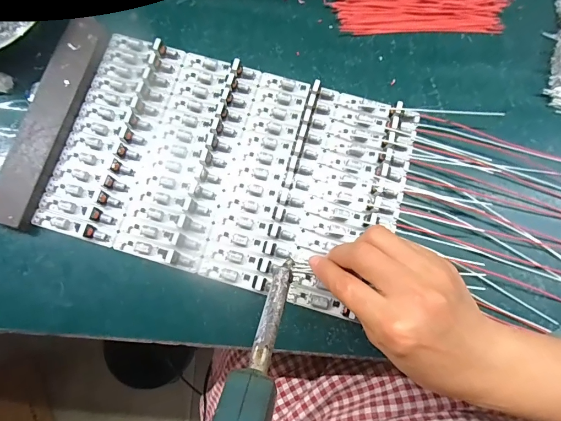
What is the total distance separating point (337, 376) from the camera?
33.4cm

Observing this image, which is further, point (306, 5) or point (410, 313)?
point (306, 5)

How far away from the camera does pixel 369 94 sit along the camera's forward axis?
12.83 inches

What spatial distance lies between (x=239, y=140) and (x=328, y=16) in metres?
0.154

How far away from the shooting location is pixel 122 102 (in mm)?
307

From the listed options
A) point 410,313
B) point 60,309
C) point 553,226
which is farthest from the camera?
point 553,226

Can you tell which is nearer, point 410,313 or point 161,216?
point 410,313

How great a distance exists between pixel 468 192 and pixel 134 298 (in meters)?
0.297

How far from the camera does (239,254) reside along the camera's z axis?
28.2cm

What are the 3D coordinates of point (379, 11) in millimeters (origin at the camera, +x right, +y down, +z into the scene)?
(94, -191, 340)

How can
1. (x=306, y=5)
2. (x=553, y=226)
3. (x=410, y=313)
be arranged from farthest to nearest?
(x=306, y=5) → (x=553, y=226) → (x=410, y=313)

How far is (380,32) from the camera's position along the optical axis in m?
0.341

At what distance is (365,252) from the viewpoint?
9.07 inches

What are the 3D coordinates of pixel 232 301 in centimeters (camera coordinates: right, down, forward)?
(-4.0, 7.4, 28.1)

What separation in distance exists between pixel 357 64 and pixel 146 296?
282mm

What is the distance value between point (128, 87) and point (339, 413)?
1.168ft

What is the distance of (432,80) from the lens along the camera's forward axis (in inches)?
13.22

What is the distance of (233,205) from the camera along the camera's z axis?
0.296m

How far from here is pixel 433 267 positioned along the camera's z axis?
0.728 feet

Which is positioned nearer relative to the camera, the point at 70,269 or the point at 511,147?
the point at 70,269

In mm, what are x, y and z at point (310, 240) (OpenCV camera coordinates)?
(25, 25, 293)

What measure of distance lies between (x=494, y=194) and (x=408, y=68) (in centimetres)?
13.9

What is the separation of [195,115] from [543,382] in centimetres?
31.6
